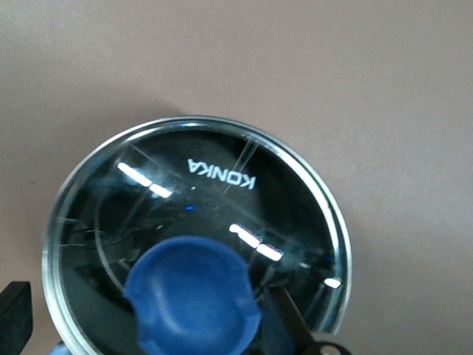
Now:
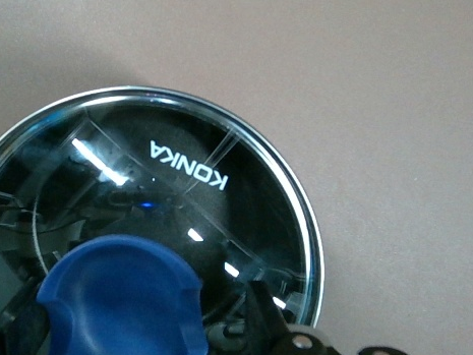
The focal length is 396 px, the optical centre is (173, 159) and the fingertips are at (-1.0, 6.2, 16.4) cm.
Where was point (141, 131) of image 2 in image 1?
[179, 151]
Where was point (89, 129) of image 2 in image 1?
[137, 157]
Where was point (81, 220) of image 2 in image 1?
[141, 231]
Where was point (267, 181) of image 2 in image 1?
[290, 176]
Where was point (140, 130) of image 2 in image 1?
[178, 150]
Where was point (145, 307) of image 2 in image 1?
[207, 289]
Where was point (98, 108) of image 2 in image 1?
[141, 139]
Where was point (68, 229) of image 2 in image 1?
[130, 239]
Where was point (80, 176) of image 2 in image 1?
[137, 196]
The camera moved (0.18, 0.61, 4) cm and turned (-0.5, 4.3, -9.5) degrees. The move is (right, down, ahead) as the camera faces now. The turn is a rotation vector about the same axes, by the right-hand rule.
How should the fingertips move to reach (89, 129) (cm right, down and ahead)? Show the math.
In image 1: (137, 157)
Lens distortion: small
With the camera's turn undone = (137, 157) rotated by (0.5, -4.3, 9.5) degrees = (108, 145)
Disparity in x = 108 - 89 = 19 px
Pixels from centre = 108 - 173 = -65 px
Depth = (focal length * move right - pixels from centre * move ahead) / disparity = (396 * 0.18 - (-65) * 4) / 19 = (71.28 - (-260)) / 19 = 331.28 / 19 = 17.4 cm
Right of the camera = (x - centre x) * depth / focal length = (89 - 173) * 17.4 / 396 = -3.7 cm
Down from the camera = (y - centre y) * depth / focal length = (129 - 159) * 17.4 / 396 = -1.3 cm
From the fingertips = (right, down, depth) - fingertips = (-3.7, -1.3, 17.4) - (-1.0, 6.2, 16.4) = (-2.7, -7.5, 1.0) cm
Is that point where the fingertips would close? no
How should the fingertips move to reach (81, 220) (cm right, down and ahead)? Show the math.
In image 1: (141, 231)
Lens distortion: small
With the camera's turn undone = (141, 231) rotated by (0.5, -4.3, 9.5) degrees = (100, 219)
Disparity in x = 100 - 81 = 19 px
Pixels from centre = 100 - 173 = -73 px
Depth = (focal length * move right - pixels from centre * move ahead) / disparity = (396 * 0.18 - (-73) * 4) / 19 = (71.28 - (-292)) / 19 = 363.28 / 19 = 19.1 cm
Right of the camera = (x - centre x) * depth / focal length = (81 - 173) * 19.1 / 396 = -4.4 cm
Down from the camera = (y - centre y) * depth / focal length = (220 - 159) * 19.1 / 396 = 2.9 cm
From the fingertips = (right, down, depth) - fingertips = (-4.4, 2.9, 19.1) - (-1.0, 6.2, 16.4) = (-3.4, -3.3, 2.7) cm
Is that point where the fingertips would close? no
